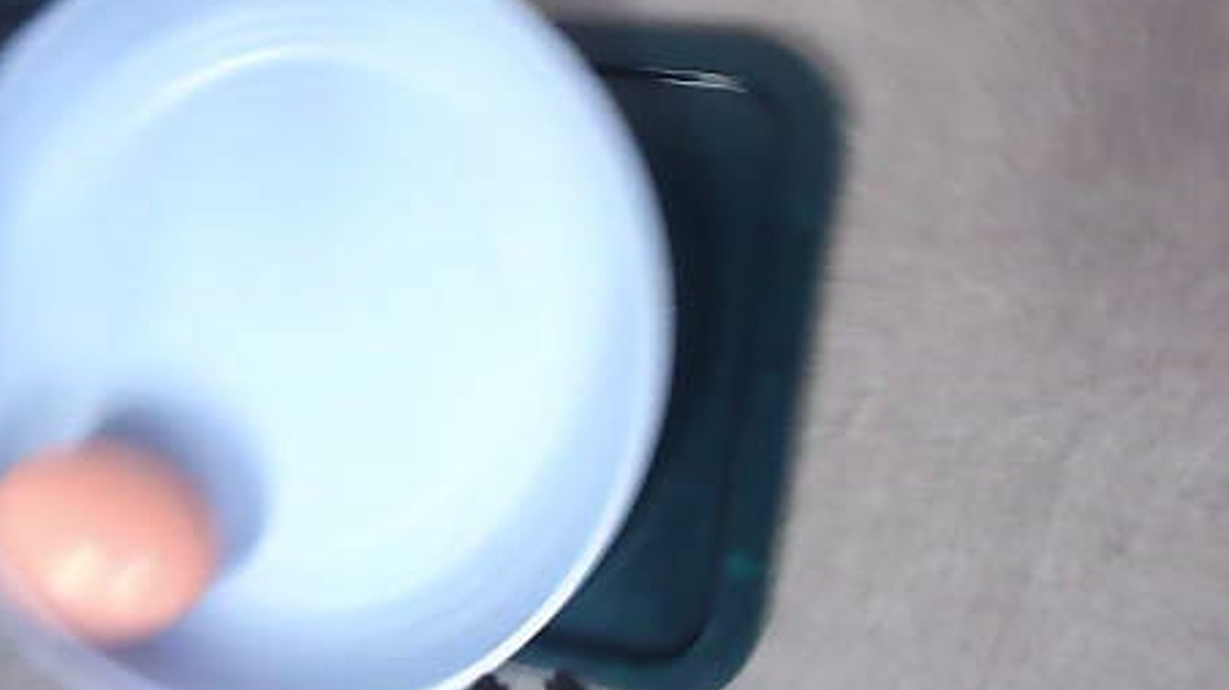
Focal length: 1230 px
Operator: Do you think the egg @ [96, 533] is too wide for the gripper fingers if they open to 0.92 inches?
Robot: Yes
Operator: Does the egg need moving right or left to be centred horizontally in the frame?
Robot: right
